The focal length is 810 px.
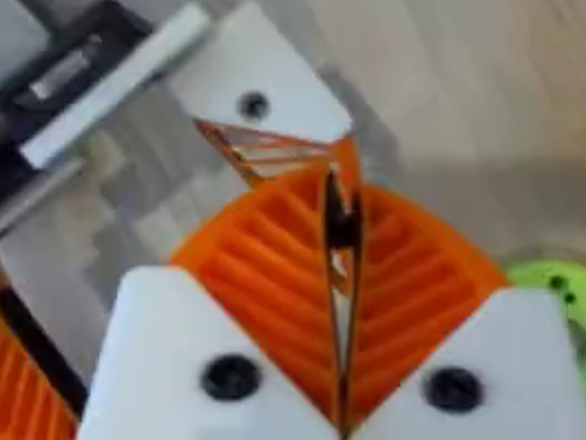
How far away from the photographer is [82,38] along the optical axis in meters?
0.25

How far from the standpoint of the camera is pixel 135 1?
1.451ft

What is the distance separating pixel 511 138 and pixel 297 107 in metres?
0.19

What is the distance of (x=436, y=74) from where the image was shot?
0.42 m

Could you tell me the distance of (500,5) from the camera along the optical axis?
412mm

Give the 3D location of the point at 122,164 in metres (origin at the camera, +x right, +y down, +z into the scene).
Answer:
(-0.094, -0.031, 0.450)

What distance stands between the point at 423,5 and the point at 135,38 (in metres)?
0.21

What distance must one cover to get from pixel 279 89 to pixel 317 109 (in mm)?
14

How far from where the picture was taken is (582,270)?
39.7 cm

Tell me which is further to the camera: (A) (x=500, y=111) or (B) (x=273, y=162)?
(A) (x=500, y=111)

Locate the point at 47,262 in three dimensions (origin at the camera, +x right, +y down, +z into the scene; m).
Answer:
(-0.137, 0.023, 0.462)

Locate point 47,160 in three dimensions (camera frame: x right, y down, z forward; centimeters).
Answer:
(-7.7, -1.9, 25.7)

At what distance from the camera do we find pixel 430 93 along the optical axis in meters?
0.42

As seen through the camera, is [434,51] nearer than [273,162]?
No

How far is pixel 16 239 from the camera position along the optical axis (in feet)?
1.52

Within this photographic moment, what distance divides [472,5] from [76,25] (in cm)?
23.4

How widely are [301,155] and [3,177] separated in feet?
0.32

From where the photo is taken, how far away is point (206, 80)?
0.26m

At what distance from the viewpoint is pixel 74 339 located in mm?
463

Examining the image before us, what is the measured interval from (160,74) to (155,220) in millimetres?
197
